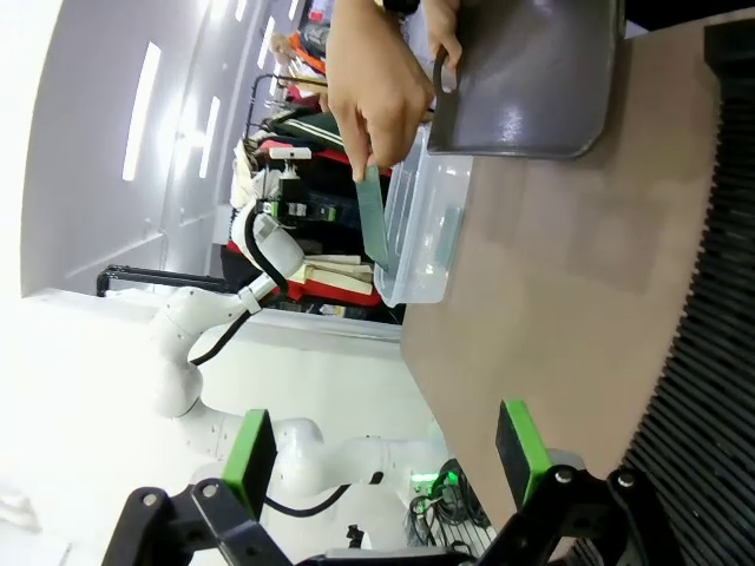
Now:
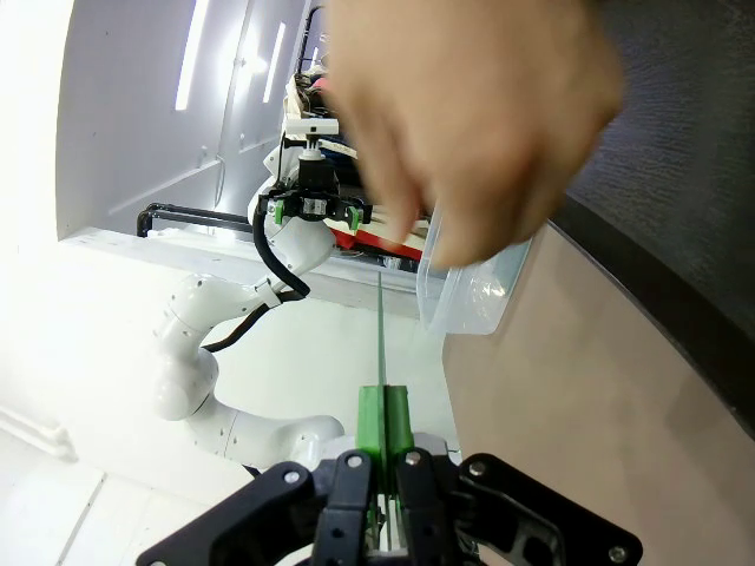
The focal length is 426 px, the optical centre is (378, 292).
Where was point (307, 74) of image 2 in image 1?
[253, 139]
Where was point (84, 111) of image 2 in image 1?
[46, 173]
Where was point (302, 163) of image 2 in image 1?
[283, 181]
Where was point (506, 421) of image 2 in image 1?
[463, 353]
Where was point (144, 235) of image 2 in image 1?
[103, 295]
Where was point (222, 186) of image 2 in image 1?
[165, 259]
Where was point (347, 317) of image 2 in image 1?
[302, 360]
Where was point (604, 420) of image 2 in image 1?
[531, 297]
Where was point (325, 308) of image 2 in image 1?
[282, 352]
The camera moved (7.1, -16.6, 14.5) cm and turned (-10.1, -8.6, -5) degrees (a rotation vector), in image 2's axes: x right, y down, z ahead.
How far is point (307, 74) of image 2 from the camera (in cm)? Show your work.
In image 1: (253, 139)
Lens distortion: too large to triangulate
Depth ≈ 167.9 cm
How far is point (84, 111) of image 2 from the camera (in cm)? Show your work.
In image 1: (46, 173)
Lens distortion: too large to triangulate
Depth ≈ 167.1 cm
